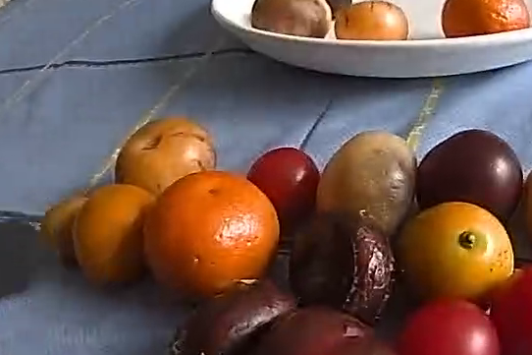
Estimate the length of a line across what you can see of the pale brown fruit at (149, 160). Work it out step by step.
Physical size ≈ 4.3 cm
Edges: (116, 177), (207, 133)
Size in pixels = √((207 − 116)² + (177 − 133)²) = 101 px
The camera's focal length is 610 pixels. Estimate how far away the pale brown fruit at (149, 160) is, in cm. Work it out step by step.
Distance = focal length × physical size ÷ size in pixels = 610 × 4.3 ÷ 101 = 26.0 cm
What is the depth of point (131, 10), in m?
0.497
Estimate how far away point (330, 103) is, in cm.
30.3
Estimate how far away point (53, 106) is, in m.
0.381
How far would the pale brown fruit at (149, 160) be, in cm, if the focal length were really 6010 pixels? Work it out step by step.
Distance = focal length × physical size ÷ size in pixels = 6010 × 4.3 ÷ 101 = 255.9 cm
